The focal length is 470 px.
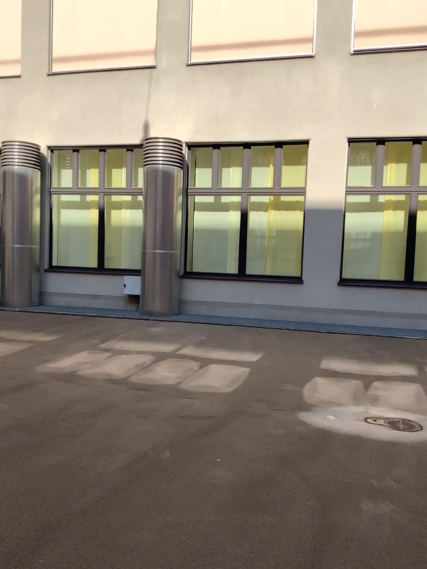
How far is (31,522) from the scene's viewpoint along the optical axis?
96.8 inches

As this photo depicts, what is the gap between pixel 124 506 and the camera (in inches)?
105

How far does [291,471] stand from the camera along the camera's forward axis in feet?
10.6

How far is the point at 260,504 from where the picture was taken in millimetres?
2762

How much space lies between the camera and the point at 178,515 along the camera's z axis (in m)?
2.60

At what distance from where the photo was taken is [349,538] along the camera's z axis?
2457 mm

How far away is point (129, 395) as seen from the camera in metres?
4.68

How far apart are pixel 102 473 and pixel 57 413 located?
3.96 feet

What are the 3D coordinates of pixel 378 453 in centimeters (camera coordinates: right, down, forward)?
(125, 131, 361)

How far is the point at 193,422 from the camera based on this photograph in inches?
161

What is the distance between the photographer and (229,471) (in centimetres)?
319

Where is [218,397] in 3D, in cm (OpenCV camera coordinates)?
(4, 117, 479)

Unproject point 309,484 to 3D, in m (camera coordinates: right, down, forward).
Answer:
(0.61, 1.30, 3.04)

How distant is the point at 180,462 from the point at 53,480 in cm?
84
